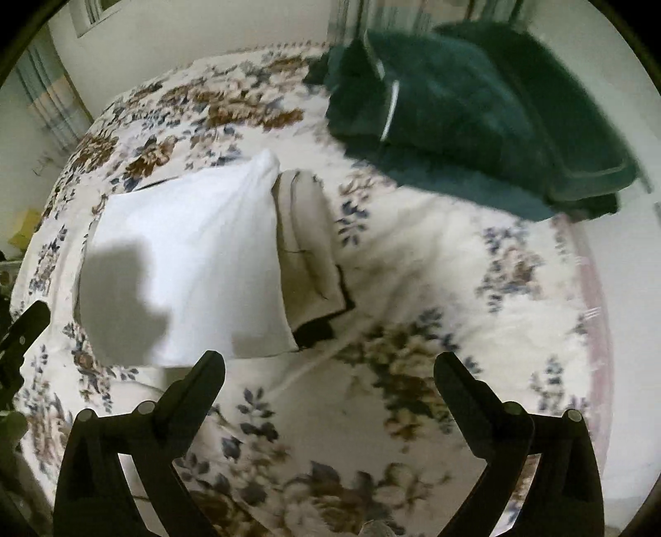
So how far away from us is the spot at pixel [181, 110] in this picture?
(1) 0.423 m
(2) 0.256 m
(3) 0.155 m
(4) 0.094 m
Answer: 1
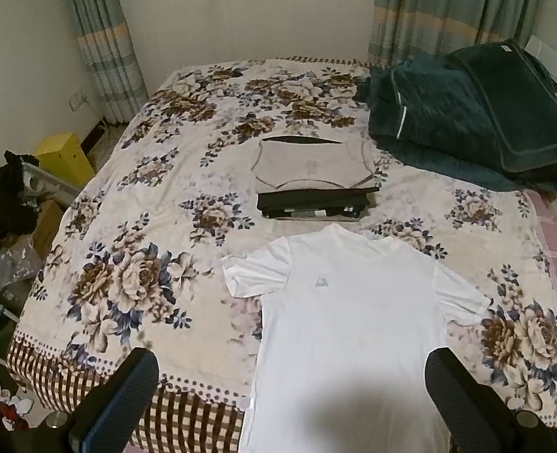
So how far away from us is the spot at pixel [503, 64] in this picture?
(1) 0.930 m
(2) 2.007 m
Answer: 1
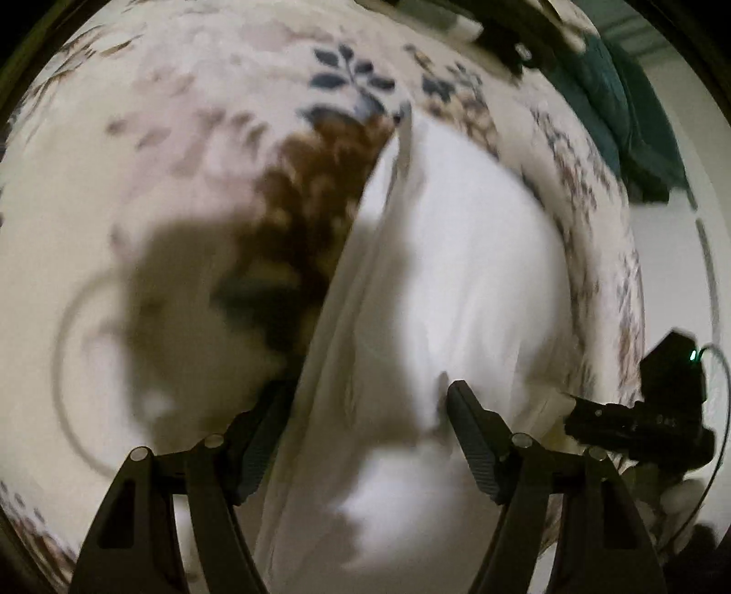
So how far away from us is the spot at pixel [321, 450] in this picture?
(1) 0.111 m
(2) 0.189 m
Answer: 1
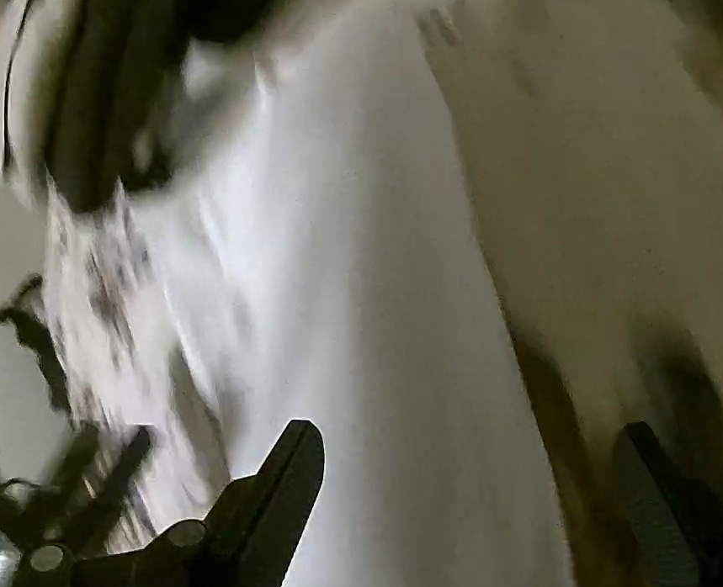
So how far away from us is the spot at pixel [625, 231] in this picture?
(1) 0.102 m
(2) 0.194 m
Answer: 1
